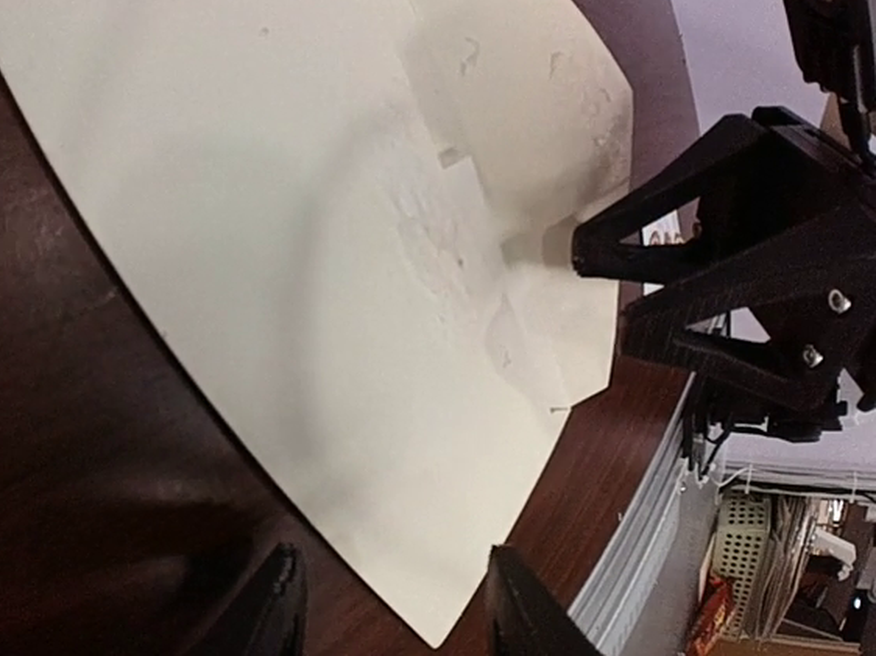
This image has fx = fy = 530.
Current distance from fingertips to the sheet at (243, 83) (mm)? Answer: 101
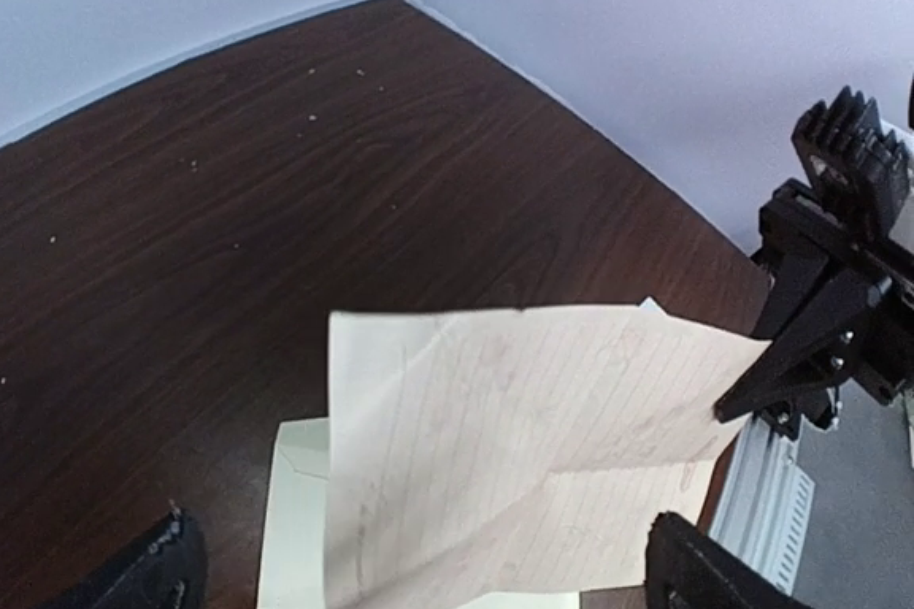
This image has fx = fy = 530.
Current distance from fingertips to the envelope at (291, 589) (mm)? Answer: 243
